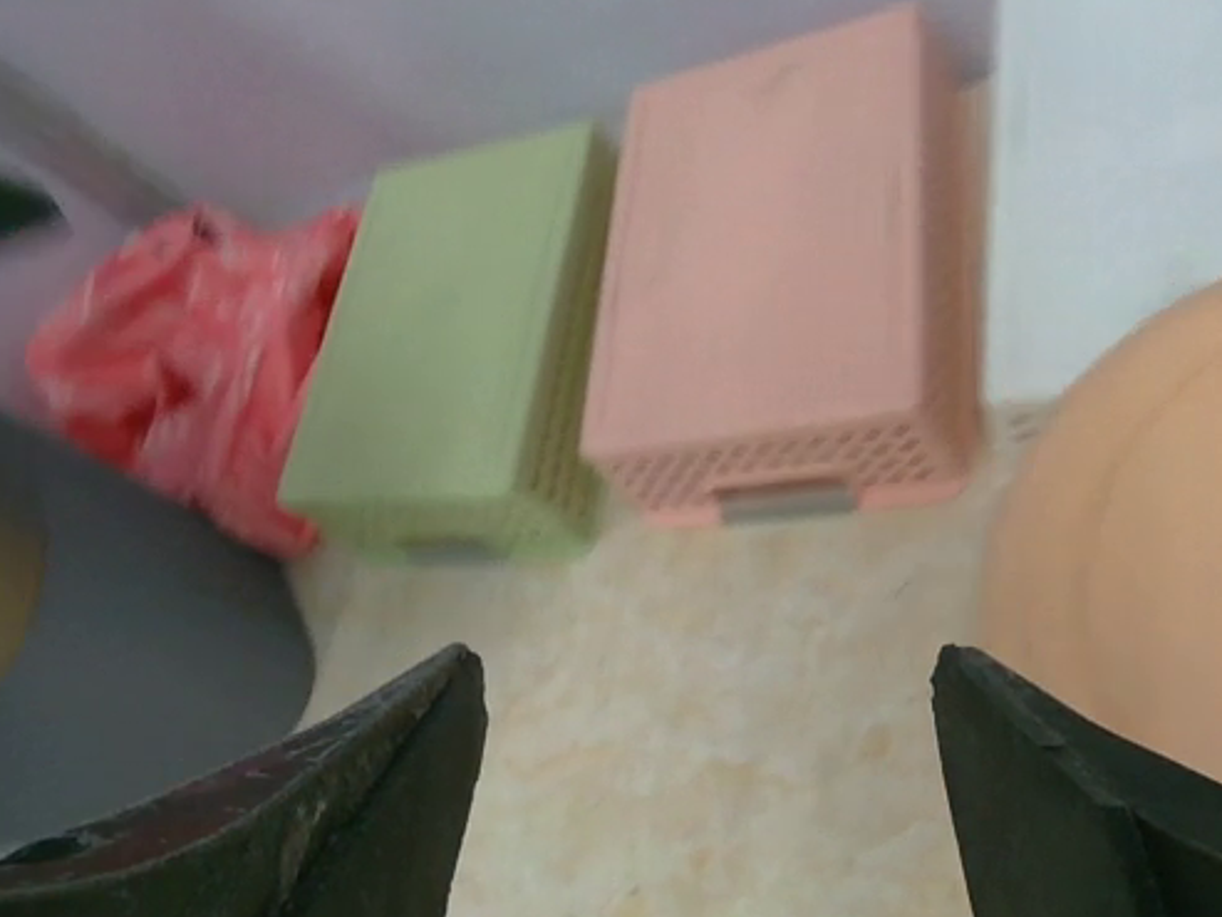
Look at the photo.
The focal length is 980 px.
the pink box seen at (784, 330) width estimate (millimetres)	200
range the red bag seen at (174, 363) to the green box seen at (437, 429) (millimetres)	311
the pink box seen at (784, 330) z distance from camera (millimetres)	505
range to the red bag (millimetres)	749
